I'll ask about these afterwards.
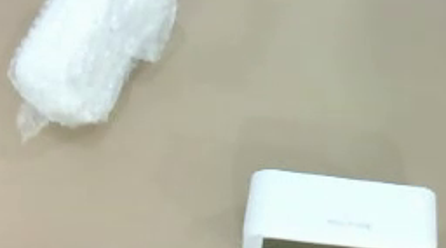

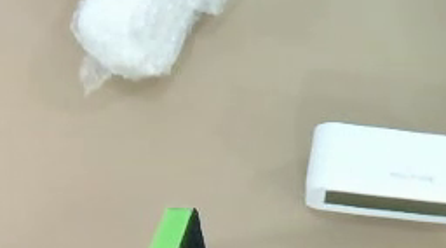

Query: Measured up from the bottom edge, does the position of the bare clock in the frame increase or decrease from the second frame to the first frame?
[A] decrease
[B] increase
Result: [A]
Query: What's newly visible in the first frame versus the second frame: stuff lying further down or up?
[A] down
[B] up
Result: [B]
